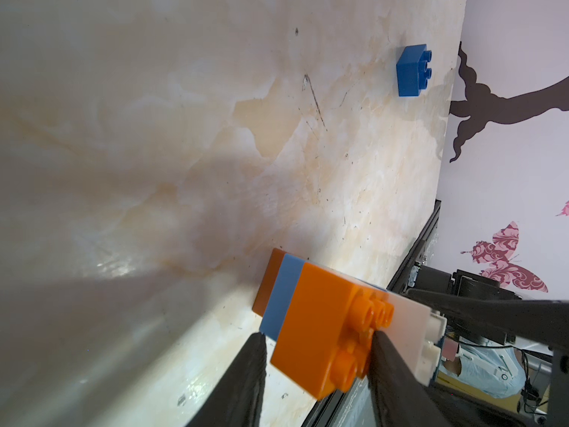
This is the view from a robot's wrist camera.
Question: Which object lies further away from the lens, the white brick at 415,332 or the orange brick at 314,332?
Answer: the white brick

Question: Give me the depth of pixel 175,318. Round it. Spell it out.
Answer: ten centimetres

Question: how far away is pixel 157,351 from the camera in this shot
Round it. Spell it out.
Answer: nine centimetres

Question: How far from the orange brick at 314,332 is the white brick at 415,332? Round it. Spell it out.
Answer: five centimetres

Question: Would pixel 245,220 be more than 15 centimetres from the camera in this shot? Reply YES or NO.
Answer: NO

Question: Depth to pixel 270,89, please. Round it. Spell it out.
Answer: eleven centimetres

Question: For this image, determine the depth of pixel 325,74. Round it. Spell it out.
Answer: fourteen centimetres

